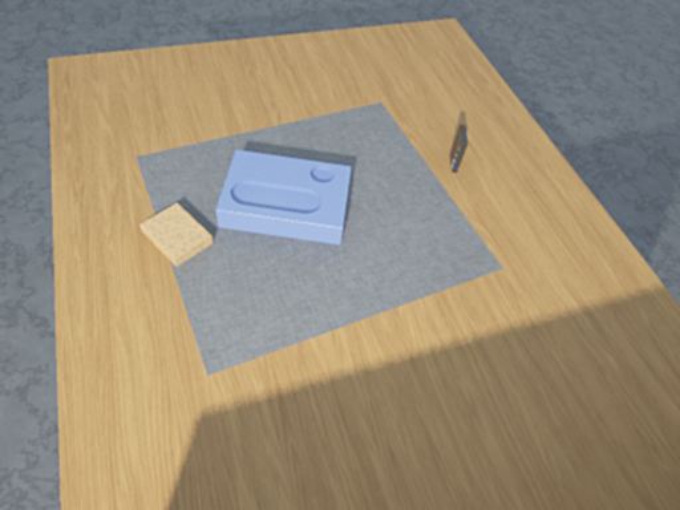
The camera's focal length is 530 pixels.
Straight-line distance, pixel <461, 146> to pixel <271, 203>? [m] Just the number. 0.31
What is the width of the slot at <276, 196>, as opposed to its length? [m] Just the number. 0.05
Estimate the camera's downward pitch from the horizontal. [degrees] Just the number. 54
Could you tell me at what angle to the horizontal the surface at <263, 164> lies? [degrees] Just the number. 0
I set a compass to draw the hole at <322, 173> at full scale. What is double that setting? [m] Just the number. 0.04
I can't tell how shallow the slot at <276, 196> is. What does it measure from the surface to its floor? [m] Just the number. 0.01
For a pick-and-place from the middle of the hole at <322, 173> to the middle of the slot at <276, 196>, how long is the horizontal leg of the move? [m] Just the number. 0.08
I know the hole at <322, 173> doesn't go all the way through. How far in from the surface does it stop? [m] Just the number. 0.01
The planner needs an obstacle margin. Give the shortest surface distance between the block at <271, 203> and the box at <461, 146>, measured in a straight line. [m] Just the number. 0.18
